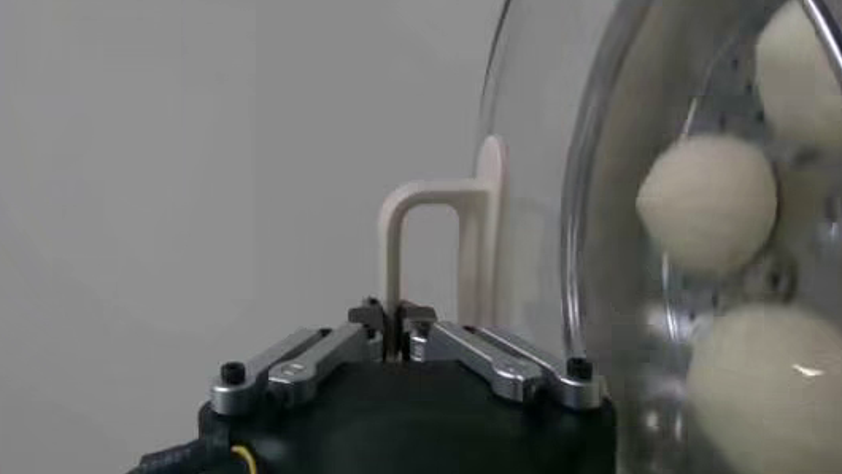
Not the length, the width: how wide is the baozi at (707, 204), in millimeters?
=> 74 millimeters
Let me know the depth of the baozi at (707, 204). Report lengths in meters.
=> 0.272 meters
